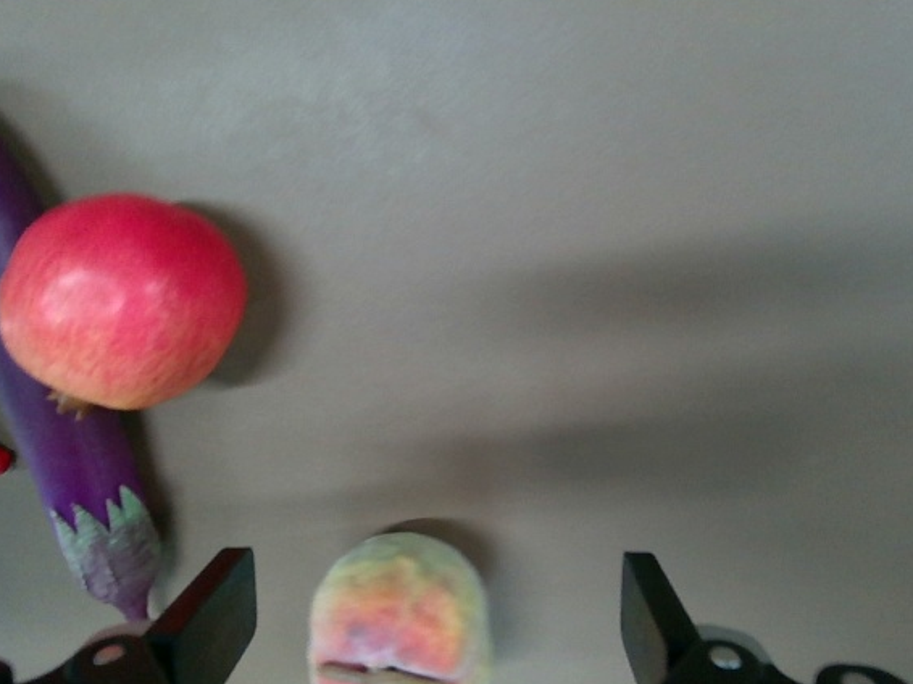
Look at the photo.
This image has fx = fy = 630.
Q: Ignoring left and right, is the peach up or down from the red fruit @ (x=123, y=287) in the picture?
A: down
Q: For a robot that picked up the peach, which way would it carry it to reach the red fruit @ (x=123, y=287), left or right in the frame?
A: left
